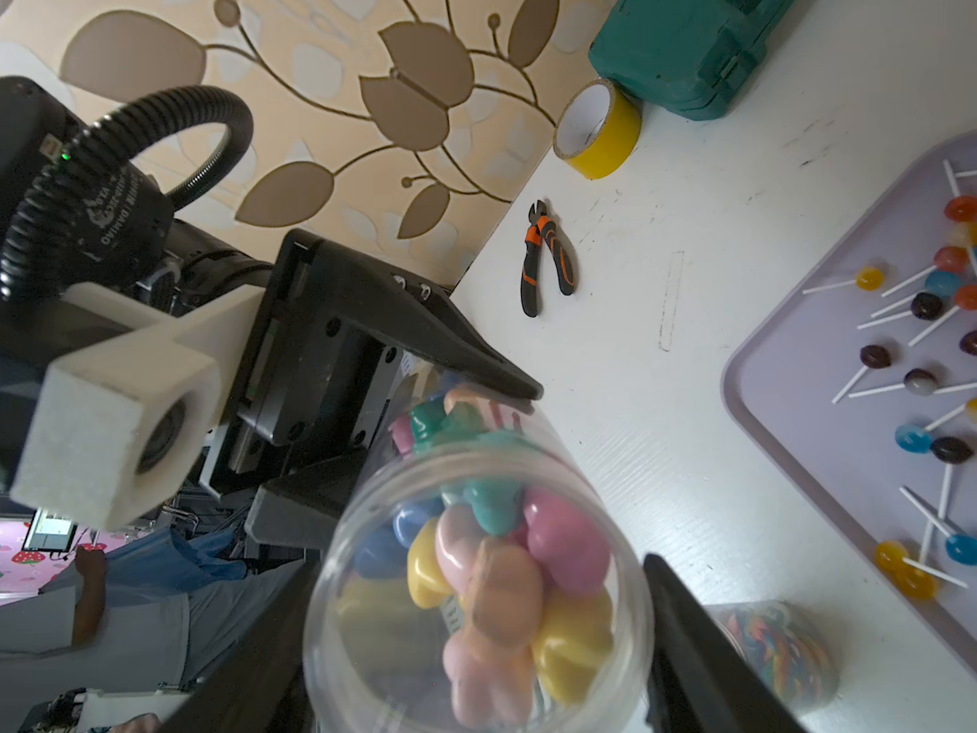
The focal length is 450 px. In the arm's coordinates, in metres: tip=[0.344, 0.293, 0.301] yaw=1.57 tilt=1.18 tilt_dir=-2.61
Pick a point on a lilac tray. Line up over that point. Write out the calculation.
Lilac tray: pixel (833, 447)
Going straight down, the gripper lands at: (471, 587)
Gap right in the image ≈ 0.008 m
Gap up in the image ≈ 0.069 m
Image right, in the arm's axes = (cos(yaw), sin(yaw)) = (cos(1.57), sin(1.57)) = (0.001, 1.000)
Image up, in the arm's axes = (-sin(yaw), cos(yaw)) = (-1.000, 0.001)
Move = gap right × image right + gap up × image up = 0.008 × (0.001, 1.000) + 0.069 × (-1.000, 0.001) = (-0.069, 0.008) m
Goal = tip + move = (0.344, 0.293) + (-0.069, 0.008) = (0.275, 0.301) m
Length of the move = √((-0.069)² + 0.008²) = 0.069 m
Lined up before moving (within 0.02 m)? 0.069 ≥ 0.02, so no
